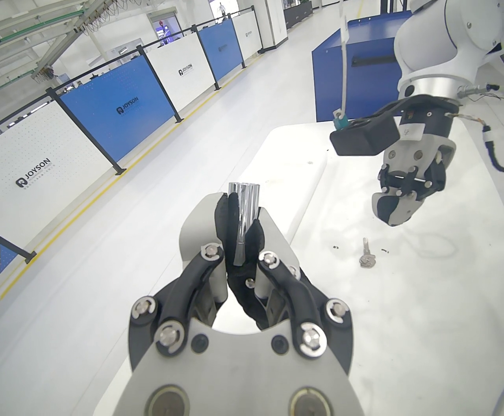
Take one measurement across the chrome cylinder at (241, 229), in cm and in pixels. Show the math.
Real span ≈ 5.1 cm
Edge pixels: (240, 265), (244, 182)
Span in the image = √((244 − 240)² + (265 − 182)²) = 83 px
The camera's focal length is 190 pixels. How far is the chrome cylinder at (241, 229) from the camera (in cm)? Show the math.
Distance = focal length × real span / span in the image = 190 × 5.1 / 83 = 11.7 cm
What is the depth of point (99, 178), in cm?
251.0
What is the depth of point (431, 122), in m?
0.199
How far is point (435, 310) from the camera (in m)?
0.248
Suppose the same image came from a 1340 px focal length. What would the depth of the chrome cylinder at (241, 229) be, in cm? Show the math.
Distance = focal length × real span / span in the image = 1340 × 5.1 / 83 = 82.3 cm
